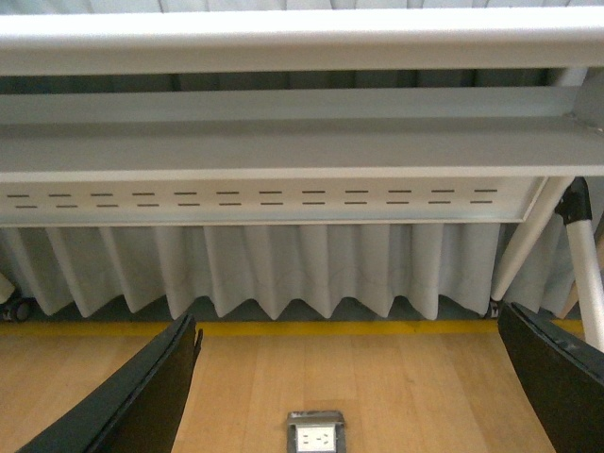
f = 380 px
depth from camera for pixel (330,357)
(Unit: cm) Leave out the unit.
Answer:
86.3
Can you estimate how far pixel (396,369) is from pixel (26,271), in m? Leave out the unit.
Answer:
0.930
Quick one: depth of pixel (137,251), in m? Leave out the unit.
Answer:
0.927
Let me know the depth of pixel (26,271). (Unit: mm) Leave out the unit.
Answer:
934
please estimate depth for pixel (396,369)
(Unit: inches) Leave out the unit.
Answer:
32.7
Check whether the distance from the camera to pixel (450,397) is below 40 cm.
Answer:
Nope.
